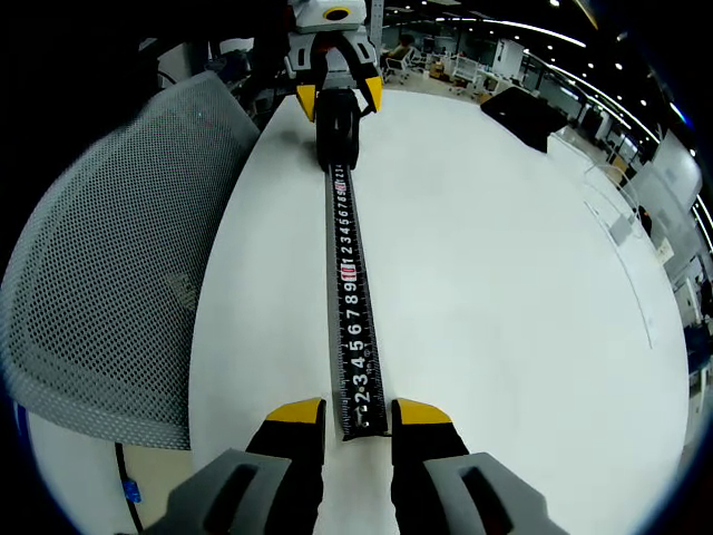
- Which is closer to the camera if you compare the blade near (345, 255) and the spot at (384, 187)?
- The blade near (345, 255).
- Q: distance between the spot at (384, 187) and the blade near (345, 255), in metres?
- 0.087 metres.
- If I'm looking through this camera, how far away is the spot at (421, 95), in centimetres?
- 40.0 centimetres.
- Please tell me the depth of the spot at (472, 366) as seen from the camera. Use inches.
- 5.2 inches.
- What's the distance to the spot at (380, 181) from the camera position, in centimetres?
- 21.2 centimetres.
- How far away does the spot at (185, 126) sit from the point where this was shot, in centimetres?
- 18.1 centimetres.
